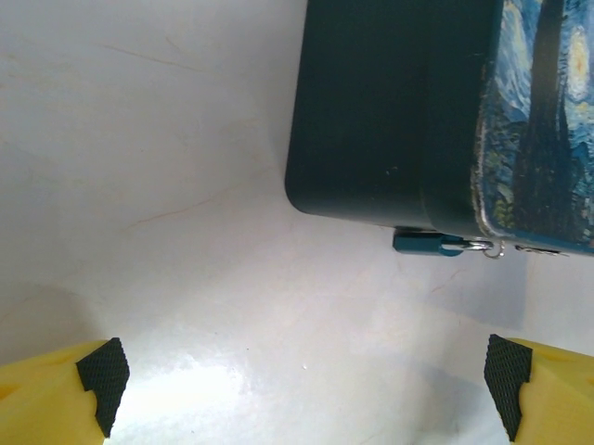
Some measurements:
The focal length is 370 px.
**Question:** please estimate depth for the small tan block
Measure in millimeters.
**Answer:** no small tan block in this image

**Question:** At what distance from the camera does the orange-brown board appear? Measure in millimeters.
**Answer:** orange-brown board not visible

